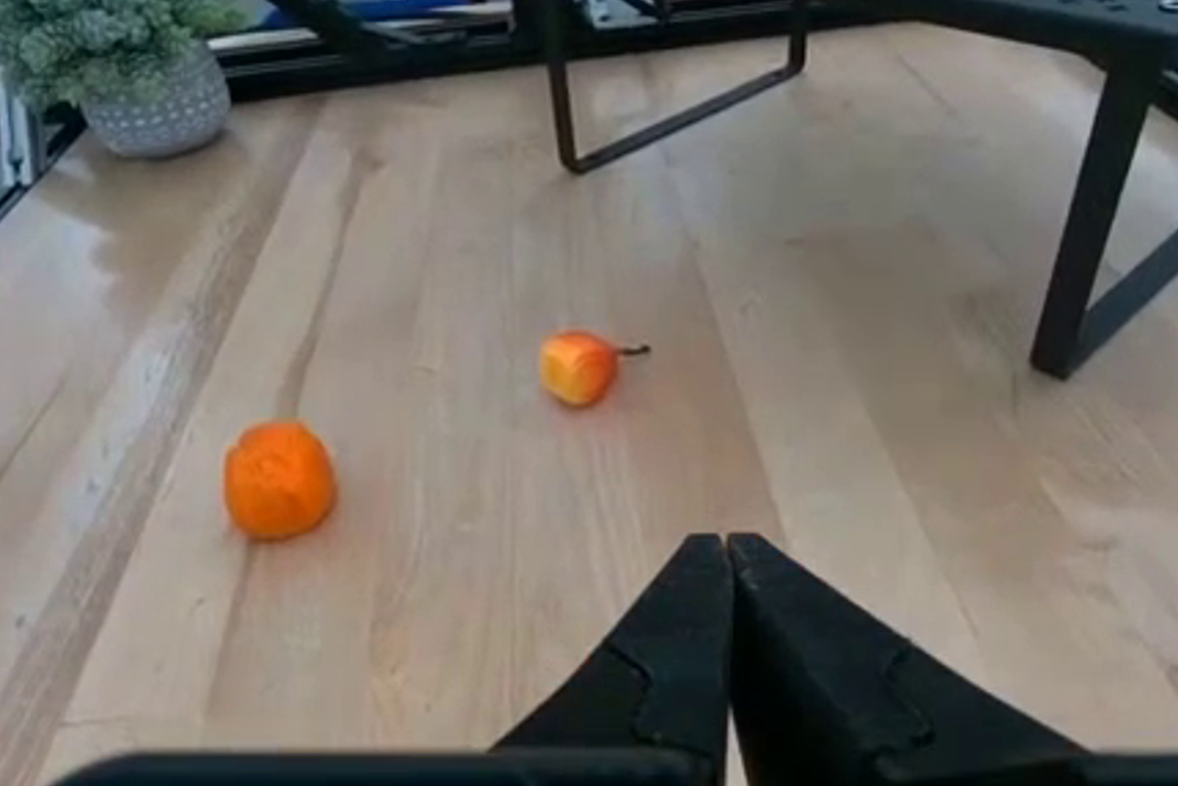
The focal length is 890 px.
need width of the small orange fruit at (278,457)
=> 36 mm
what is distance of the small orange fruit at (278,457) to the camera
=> 313 mm
